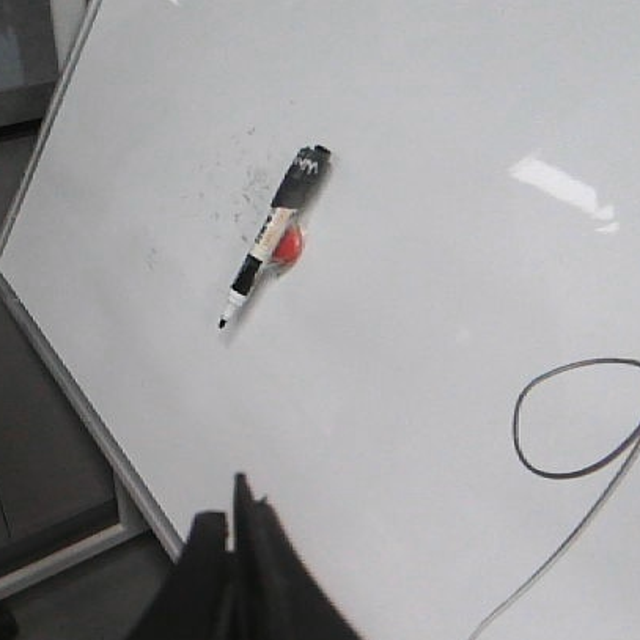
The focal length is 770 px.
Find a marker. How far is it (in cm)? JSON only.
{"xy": [308, 169], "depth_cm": 51.3}
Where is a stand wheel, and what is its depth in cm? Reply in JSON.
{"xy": [0, 626], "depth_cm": 126.5}
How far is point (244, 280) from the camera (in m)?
0.540
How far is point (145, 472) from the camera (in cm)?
63.8
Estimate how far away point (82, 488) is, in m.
1.271
